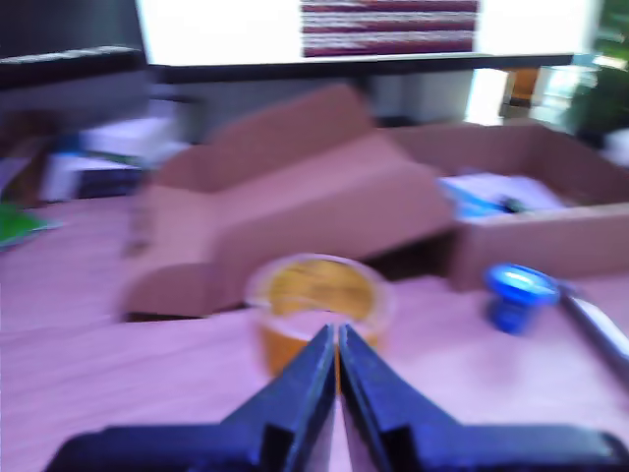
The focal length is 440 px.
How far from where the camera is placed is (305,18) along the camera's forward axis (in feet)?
1.701

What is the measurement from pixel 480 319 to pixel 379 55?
0.370 meters

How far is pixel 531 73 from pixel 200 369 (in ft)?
2.087

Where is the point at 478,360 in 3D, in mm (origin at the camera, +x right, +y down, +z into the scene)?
(104, 79, 305)

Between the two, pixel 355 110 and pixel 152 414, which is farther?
pixel 355 110

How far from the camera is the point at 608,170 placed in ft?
1.463

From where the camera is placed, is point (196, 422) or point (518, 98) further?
point (518, 98)

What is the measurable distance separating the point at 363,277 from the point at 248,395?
10.5 centimetres

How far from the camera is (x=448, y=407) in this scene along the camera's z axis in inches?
10.72

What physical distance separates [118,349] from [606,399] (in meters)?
0.319

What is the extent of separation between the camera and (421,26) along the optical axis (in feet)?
1.829

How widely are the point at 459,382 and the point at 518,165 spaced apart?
0.359m

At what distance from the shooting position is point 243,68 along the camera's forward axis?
19.90 inches

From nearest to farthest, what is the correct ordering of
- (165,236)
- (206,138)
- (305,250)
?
(305,250) → (165,236) → (206,138)

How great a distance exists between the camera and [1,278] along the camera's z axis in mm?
363

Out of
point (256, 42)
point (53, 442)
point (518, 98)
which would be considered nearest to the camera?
point (53, 442)

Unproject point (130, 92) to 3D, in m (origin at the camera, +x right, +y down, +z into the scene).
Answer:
(-0.246, -0.192, 0.564)

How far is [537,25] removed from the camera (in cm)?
59.9

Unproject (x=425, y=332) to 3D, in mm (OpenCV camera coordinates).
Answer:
(73, 64, 324)

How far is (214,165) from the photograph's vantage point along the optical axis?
474 millimetres

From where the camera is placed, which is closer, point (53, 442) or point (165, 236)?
point (53, 442)

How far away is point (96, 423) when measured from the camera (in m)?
0.257

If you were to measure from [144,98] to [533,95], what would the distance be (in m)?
0.565
